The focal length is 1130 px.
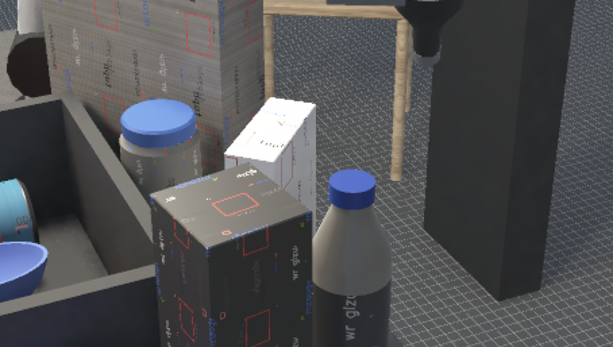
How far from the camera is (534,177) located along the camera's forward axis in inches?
89.80

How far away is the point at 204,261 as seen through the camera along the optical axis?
2.082ft

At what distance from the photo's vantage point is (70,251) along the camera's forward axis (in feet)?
3.203

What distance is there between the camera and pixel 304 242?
0.667m

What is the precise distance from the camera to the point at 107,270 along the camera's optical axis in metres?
0.948

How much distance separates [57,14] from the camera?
0.964 m

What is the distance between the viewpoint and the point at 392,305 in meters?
2.396

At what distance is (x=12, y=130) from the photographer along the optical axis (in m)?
0.966

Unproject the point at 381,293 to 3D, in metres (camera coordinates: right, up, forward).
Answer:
(0.049, -0.080, 0.761)

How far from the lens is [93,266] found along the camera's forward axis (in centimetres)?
95.7

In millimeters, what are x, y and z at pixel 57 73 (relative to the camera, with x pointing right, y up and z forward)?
(-223, 89, 998)
